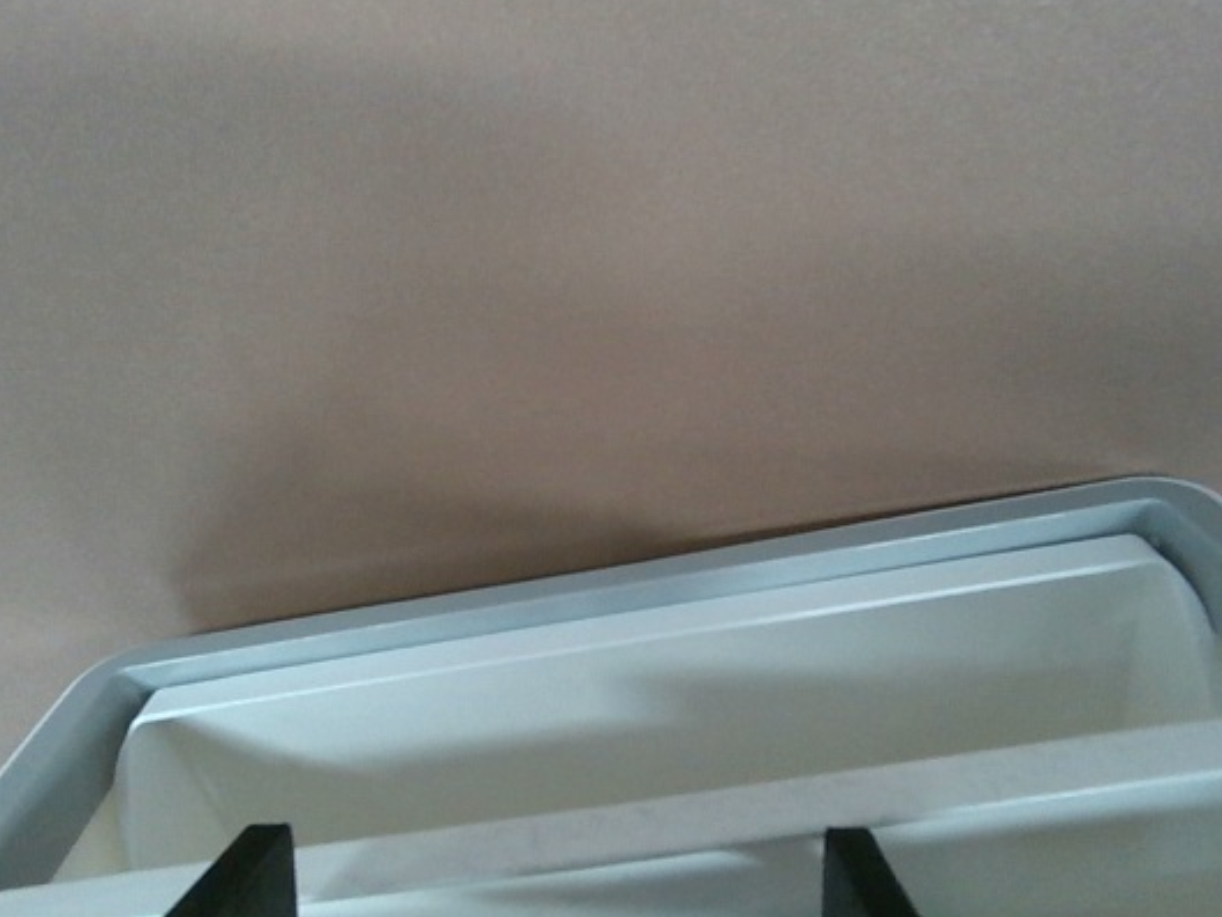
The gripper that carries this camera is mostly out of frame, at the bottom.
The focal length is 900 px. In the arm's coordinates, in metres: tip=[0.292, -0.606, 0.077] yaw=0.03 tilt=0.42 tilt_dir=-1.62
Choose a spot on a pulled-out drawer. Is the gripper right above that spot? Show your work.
Pulled-out drawer: at (653, 737)
Spot straight below the gripper: (559, 877)
Offset right in the picture ≈ 0.017 m
Offset up in the picture ≈ -0.019 m (measured parallel to the ground, though from here the point appears above the landing spot)
Picture right, in the arm's axes = (cos(yaw), sin(yaw)) = (cos(0.03), sin(0.03)) = (1.000, 0.030)
Picture up, in the arm's axes = (-sin(yaw), cos(yaw)) = (-0.030, 1.000)
Move = offset right · picture right + offset up · picture up = 0.017 · (1.000, 0.030) + (-0.019) · (-0.030, 1.000) = (0.018, -0.018) m
Target = tip + move = (0.292, -0.606) + (0.018, -0.018) = (0.310, -0.624) m
Length of the move = √(0.018² + (-0.018)²) = 0.025 m
Lined up (within 0.02 m)? 0.025 ≥ 0.02, so no
